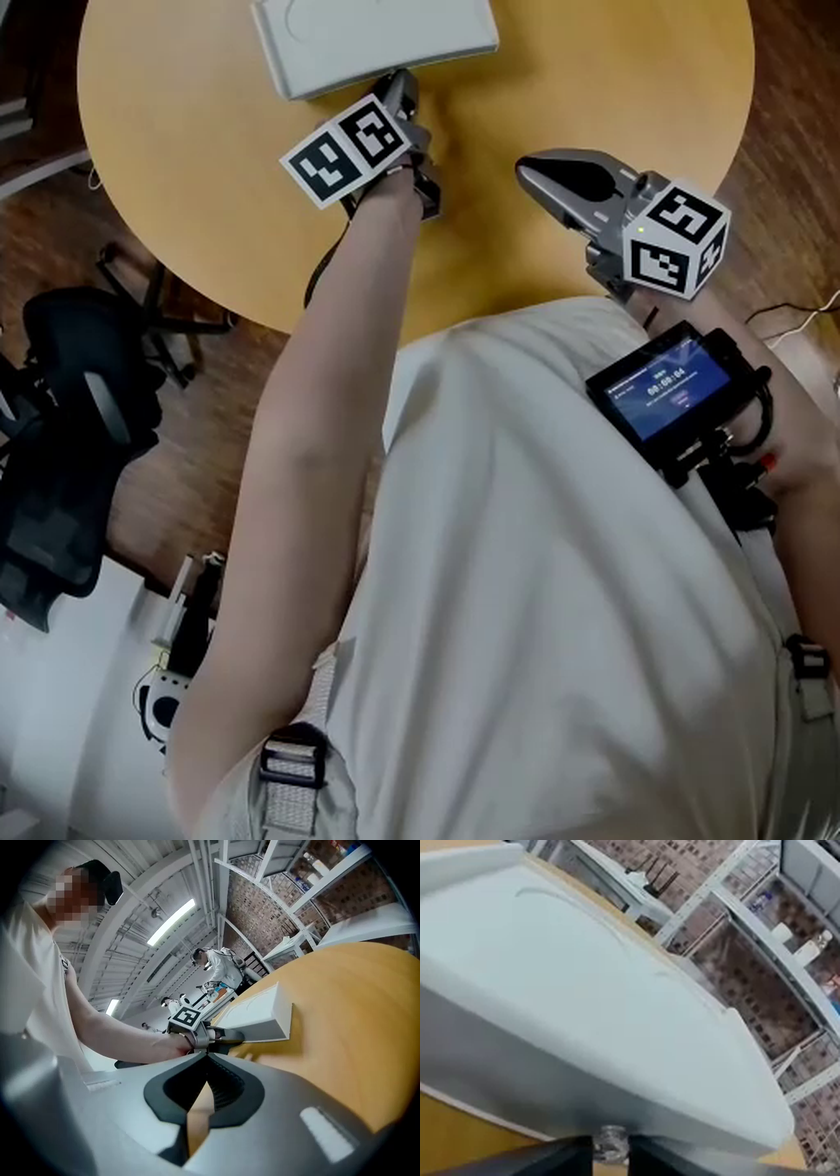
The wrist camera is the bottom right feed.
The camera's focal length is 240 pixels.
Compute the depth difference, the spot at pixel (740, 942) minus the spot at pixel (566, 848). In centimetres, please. 26
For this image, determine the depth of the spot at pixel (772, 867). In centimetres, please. 126
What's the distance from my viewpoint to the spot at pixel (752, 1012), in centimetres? 146
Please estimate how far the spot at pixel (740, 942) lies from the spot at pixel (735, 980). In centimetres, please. 24
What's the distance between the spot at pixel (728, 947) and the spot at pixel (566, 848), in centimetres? 115
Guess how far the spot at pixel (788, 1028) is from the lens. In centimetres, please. 135
